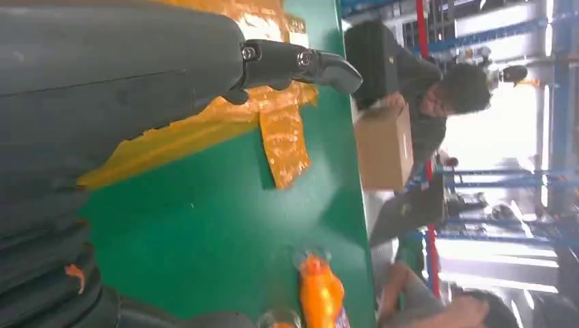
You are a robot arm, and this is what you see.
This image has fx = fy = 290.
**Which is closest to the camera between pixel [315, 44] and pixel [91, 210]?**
pixel [91, 210]

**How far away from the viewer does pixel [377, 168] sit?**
0.842 metres

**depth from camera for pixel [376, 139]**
0.820 metres

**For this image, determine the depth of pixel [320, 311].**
0.464 metres

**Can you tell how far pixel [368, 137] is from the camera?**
0.824 metres

